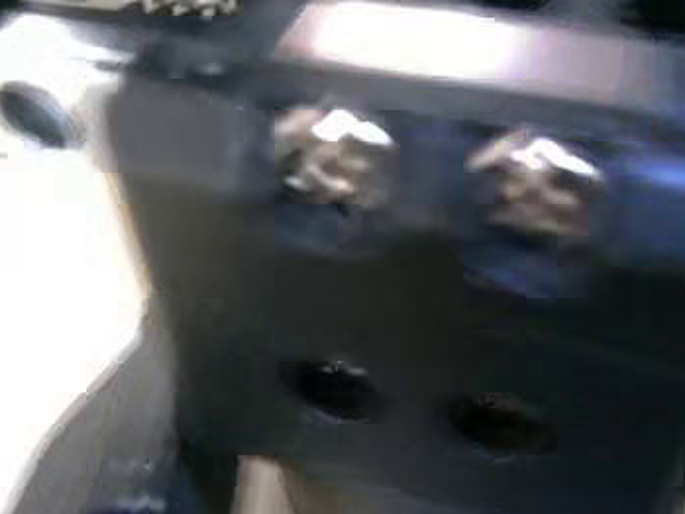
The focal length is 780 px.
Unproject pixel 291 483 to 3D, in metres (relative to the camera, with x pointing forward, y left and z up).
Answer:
(0.097, 0.006, -0.028)

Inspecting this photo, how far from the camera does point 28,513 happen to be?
0.064 metres

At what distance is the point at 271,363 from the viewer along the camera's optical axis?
2.24 inches

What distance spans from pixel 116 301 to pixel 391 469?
6.8cm

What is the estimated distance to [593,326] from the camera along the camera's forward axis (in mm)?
48

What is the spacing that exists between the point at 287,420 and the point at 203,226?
0.018 m

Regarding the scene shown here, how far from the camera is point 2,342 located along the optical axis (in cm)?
11.3

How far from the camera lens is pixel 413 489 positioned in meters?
0.061

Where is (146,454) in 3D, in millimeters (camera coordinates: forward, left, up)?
(69, 17, -17)

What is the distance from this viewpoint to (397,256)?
0.048 metres

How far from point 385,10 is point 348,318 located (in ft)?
0.070

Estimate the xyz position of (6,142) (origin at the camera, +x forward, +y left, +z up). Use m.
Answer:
(0.068, 0.029, 0.010)

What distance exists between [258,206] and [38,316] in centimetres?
7.7

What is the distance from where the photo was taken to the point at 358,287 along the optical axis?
0.165ft

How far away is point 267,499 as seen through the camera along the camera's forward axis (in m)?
0.095

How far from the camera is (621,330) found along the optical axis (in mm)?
47
